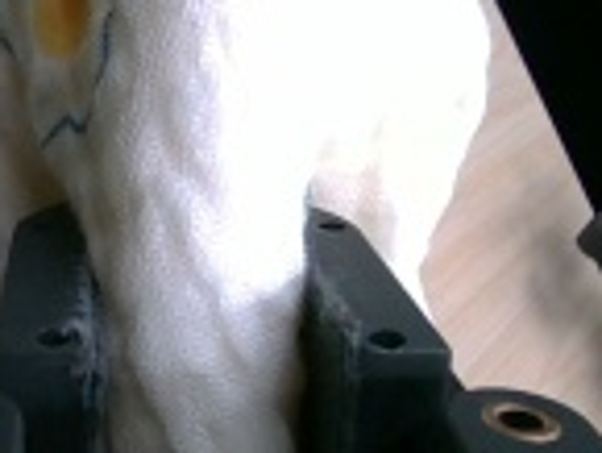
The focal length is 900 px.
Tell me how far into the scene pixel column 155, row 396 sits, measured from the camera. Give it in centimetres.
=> Depth: 8.5 centimetres.
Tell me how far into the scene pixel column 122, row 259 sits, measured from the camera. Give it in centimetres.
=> Depth: 8.6 centimetres.
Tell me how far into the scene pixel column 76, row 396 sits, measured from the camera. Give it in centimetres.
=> Depth: 7.5 centimetres.
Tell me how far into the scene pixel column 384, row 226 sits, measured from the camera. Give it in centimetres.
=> Depth: 11.4 centimetres.
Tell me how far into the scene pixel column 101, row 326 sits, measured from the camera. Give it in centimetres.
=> Depth: 8.7 centimetres.
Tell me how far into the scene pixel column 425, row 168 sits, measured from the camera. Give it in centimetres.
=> Depth: 11.8 centimetres.
